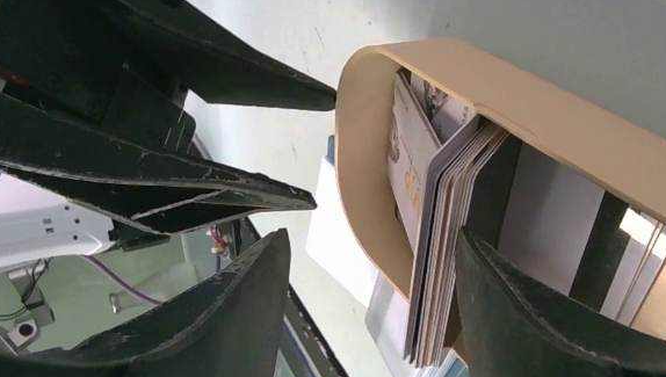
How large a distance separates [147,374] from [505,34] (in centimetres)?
16.9

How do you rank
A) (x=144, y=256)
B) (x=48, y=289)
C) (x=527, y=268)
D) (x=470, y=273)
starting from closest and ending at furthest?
(x=470, y=273) < (x=527, y=268) < (x=48, y=289) < (x=144, y=256)

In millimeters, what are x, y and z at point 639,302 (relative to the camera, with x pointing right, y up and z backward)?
(91, -34, -140)

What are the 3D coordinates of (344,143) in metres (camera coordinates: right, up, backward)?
(0.005, 0.020, -0.217)

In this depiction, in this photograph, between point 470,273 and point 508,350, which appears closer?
point 508,350

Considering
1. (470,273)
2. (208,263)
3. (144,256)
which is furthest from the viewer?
(144,256)

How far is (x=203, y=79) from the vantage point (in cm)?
23.5

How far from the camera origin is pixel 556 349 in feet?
0.219

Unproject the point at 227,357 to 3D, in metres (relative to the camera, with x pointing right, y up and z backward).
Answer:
(-0.018, -0.029, -0.089)

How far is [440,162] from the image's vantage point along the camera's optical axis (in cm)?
14.5

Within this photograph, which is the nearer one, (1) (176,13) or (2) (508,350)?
(2) (508,350)

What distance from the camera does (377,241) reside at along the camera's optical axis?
0.749ft

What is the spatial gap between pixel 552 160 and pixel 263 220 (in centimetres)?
41.7

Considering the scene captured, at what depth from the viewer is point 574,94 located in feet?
0.531

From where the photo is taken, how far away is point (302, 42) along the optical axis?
1.108ft

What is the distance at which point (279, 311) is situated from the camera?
0.134 meters

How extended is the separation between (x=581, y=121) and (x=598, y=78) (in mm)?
32

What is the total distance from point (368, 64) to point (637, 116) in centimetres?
9.6

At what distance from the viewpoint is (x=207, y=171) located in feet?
0.647

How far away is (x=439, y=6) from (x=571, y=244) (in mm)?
116

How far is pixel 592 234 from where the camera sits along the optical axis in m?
0.144

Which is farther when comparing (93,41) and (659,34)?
(93,41)

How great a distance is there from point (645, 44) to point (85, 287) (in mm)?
1150
